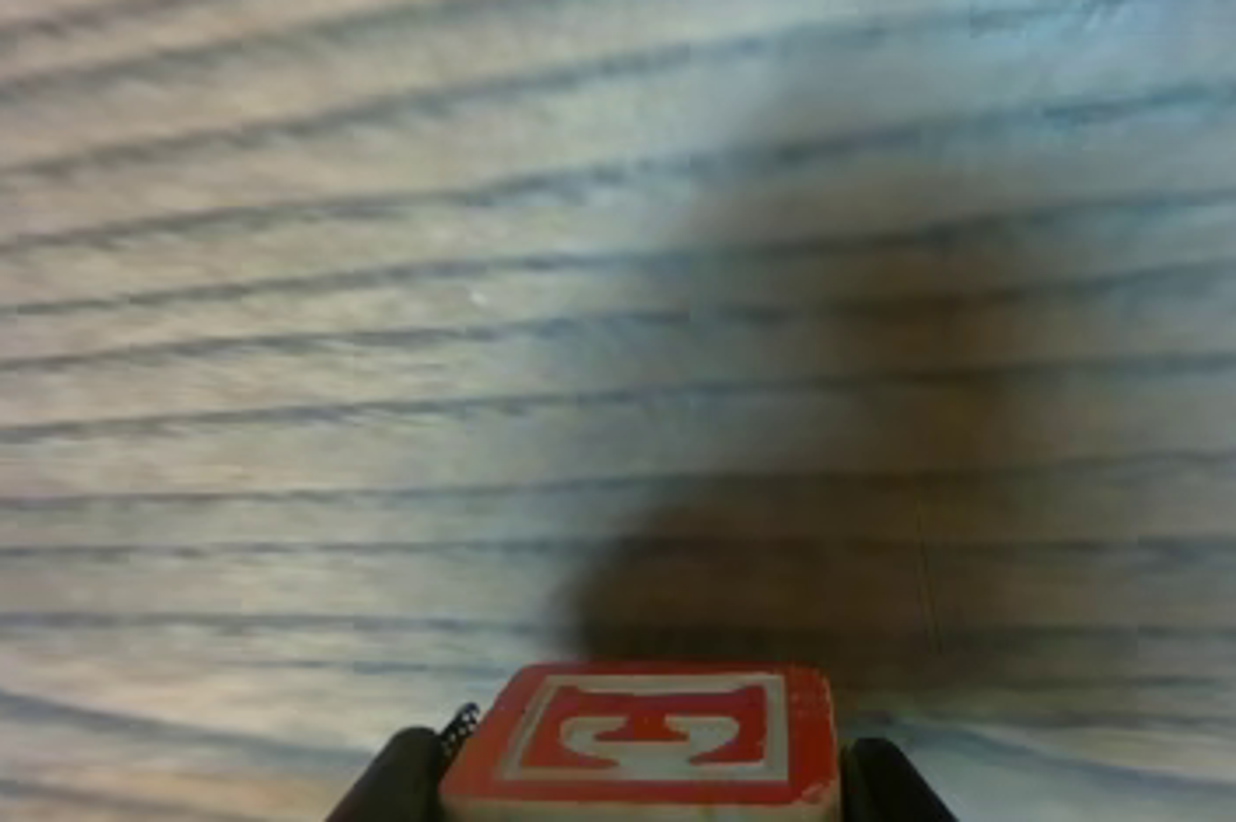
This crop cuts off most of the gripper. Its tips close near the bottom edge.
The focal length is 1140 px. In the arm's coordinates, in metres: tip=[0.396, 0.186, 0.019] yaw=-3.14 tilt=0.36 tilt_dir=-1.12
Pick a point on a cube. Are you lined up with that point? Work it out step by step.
Cube: pixel (639, 788)
Going straight down, the gripper lands at: (677, 800)
Gap right in the picture ≈ 0.000 m
Gap up in the picture ≈ 0.008 m
Picture right, in the arm's axes = (cos(yaw), sin(yaw)) = (cos(-3.14), sin(-3.14)) = (-1.000, -0.002)
Picture up, in the arm's axes = (-sin(yaw), cos(yaw)) = (0.002, -1.000)
Move = gap right · picture right + gap up · picture up = 0.000 · (-1.000, -0.002) + 0.008 · (0.002, -1.000) = (0.000, -0.008) m
New position = tip + move = (0.396, 0.186) + (0.000, -0.008) = (0.396, 0.178) m
Length of the move = √(0.000² + (-0.008)²) = 0.008 m
Lined up (within 0.02 m)? 0.008 < 0.02, so yes
